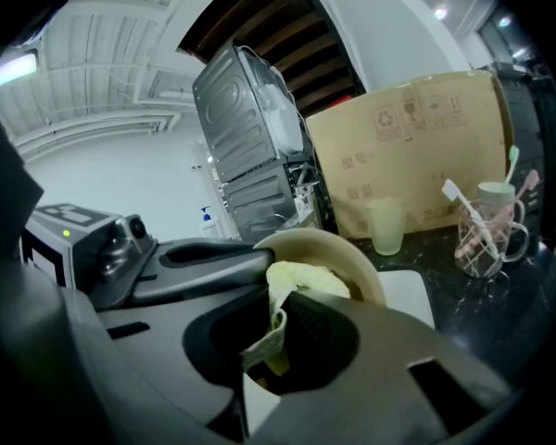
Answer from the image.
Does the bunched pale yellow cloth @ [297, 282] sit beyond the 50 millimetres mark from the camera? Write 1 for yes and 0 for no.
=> 1
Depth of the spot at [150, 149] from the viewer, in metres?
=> The camera is 1.452 metres from the spot at [150, 149].
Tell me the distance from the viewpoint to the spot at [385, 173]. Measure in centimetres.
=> The spot at [385, 173] sits about 25.3 centimetres away.
